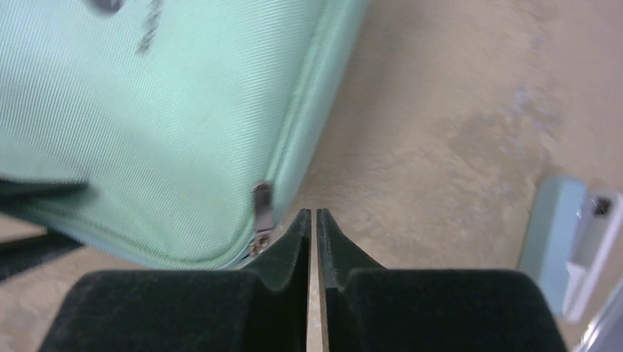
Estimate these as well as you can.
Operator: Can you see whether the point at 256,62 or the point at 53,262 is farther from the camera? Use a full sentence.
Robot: Looking at the point at 256,62 and the point at 53,262, the one further back is the point at 53,262.
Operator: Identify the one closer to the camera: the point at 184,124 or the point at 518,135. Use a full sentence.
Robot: Of the point at 518,135 and the point at 184,124, the one nearer the lens is the point at 184,124.
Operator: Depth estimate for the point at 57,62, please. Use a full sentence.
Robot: Along the camera's viewing axis, the point at 57,62 is 6.3 inches out.
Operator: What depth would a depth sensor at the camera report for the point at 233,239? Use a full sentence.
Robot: The scene depth at the point at 233,239 is 6.5 inches.
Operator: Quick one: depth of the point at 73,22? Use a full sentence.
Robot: The distance between the lens and the point at 73,22 is 6.1 inches.
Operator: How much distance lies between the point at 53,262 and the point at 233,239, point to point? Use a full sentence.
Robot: The vector from the point at 53,262 to the point at 233,239 has a length of 7.6 inches.
